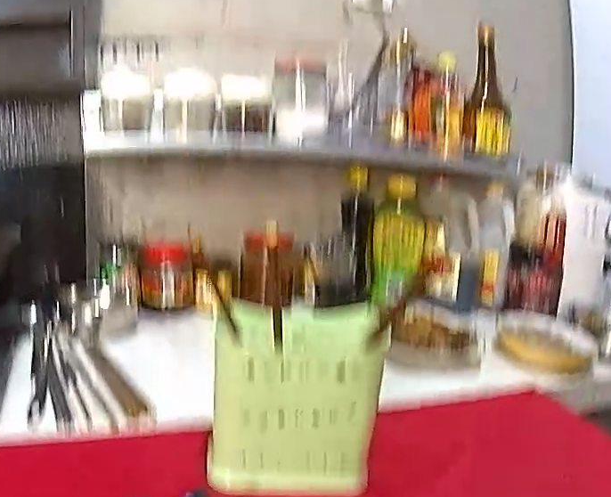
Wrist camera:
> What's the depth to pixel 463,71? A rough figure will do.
about 1.10 m
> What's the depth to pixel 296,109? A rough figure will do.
about 0.87 m
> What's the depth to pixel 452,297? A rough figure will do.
about 1.03 m
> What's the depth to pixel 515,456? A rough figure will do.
about 0.52 m
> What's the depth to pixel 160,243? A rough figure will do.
about 0.89 m
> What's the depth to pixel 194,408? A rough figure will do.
about 0.57 m
